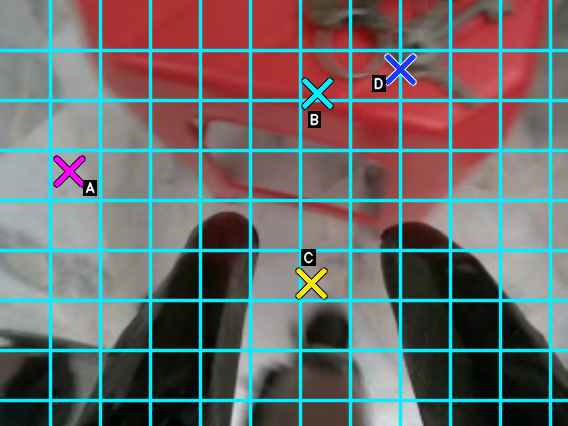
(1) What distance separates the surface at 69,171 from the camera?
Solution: 70.6 centimeters
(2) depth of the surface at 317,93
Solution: 21.0 centimeters
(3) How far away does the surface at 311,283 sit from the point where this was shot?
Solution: 64.0 centimeters
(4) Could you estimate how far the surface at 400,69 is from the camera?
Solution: 20.2 centimeters
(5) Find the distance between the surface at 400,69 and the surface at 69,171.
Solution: 66.0 centimeters
